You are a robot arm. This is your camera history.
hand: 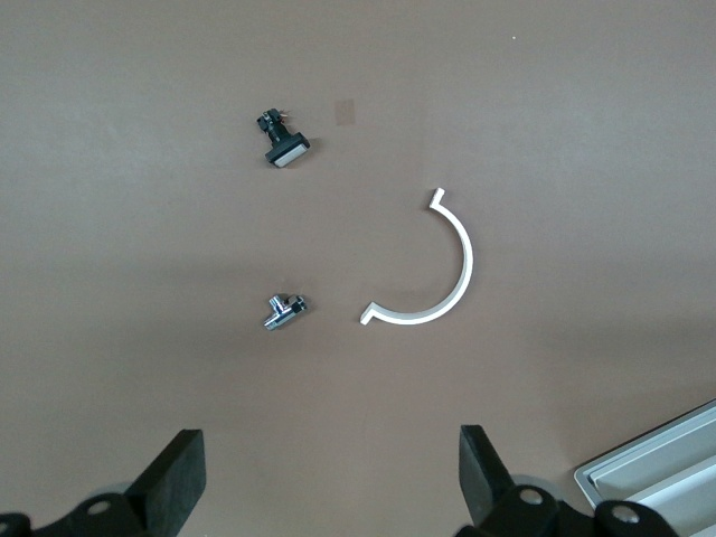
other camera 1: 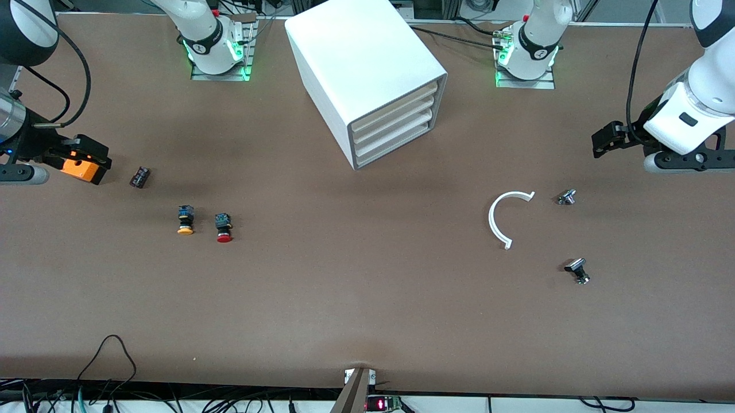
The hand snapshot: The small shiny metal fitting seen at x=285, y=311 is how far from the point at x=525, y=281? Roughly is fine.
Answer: 12 inches
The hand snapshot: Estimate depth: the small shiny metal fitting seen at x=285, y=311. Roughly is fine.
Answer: 22 inches
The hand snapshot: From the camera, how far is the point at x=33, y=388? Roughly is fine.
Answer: 24 inches
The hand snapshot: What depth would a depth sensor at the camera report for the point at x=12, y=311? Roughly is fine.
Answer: 23 inches
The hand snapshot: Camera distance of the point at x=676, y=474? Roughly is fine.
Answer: 20 inches
